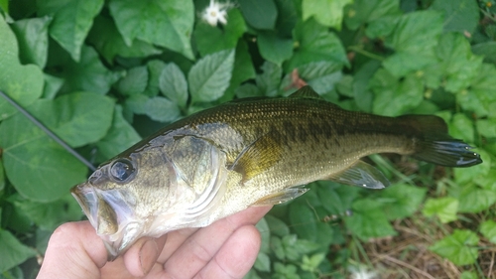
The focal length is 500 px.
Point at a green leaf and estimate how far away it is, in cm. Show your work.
Pixel: (76, 116)
Opposite edges: (33, 113), (111, 119)
Apparent span = √((111 − 33)² + (119 − 113)²) = 78 px
True span ≈ 6.0 cm
Distance = focal length × true span ÷ apparent span = 500 × 6.0 ÷ 78 = 38.5 cm
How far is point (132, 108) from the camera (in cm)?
41.2
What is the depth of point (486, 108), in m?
0.422
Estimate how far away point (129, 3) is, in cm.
37.3
